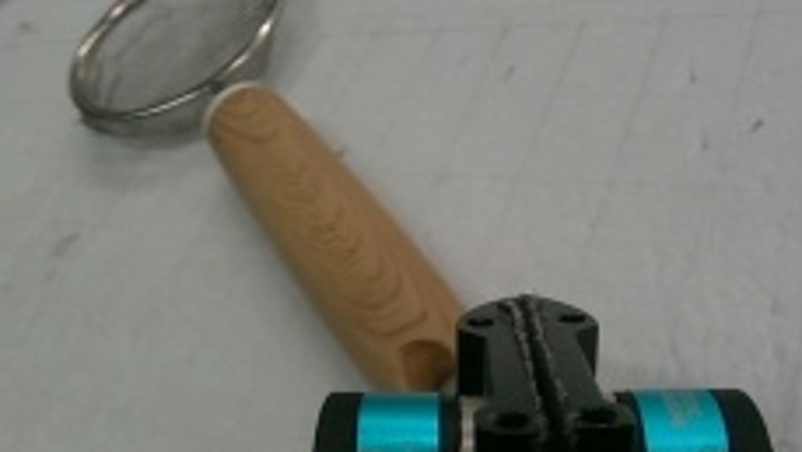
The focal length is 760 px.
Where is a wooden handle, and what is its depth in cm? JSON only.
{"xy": [386, 303], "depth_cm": 13.5}
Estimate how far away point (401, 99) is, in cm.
18.7
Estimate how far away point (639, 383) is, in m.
0.125
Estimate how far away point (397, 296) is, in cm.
13.5
